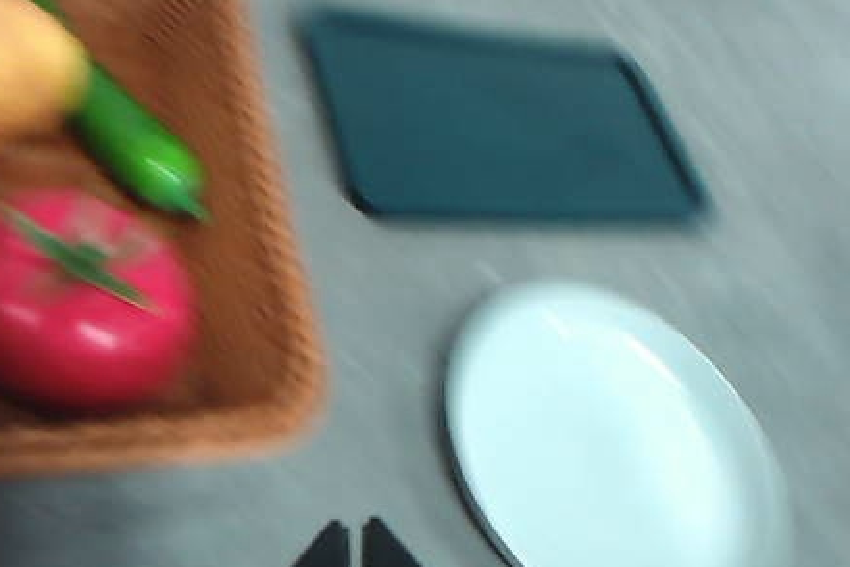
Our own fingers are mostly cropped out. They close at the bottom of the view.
The green vegetable near (x=131, y=152), left of the hand or right of it?
left
I'd like to know the vertical offset, gripper frame, from my fingers' line to the green vegetable near (x=131, y=152). In inches, please. Number only. Count down as positive.
-0.5
How far in the gripper's pointing direction does the green vegetable near (x=131, y=152) lie beyond the fingertips? In inches, please. Number only.
10.7
